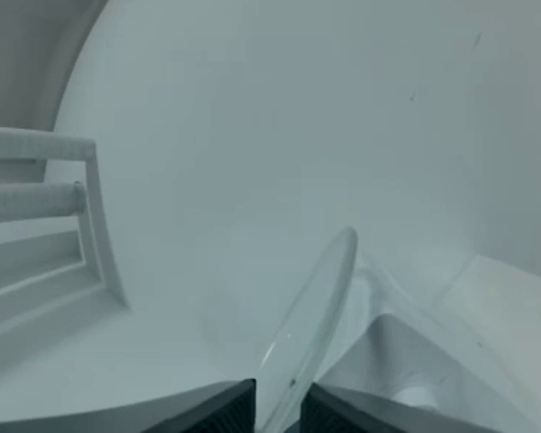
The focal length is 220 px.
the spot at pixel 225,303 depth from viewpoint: 581 mm
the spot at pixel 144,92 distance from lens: 676 mm
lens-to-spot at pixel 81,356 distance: 477 mm
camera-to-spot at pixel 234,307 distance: 571 mm
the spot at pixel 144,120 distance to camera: 674 mm
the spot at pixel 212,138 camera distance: 580 mm
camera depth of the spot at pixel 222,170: 570 mm
